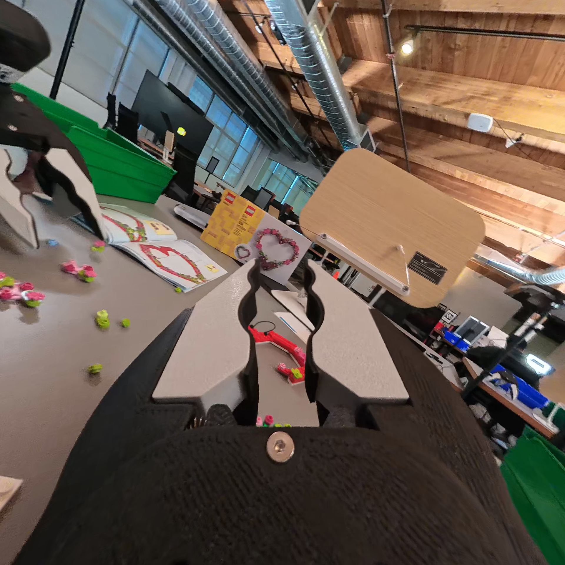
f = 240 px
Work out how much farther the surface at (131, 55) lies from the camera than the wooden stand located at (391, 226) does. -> 171.3 inches
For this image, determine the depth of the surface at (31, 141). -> 9.2 inches
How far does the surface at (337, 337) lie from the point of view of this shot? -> 3.2 inches
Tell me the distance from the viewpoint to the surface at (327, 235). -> 19.1 inches
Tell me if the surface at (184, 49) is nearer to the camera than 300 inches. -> yes
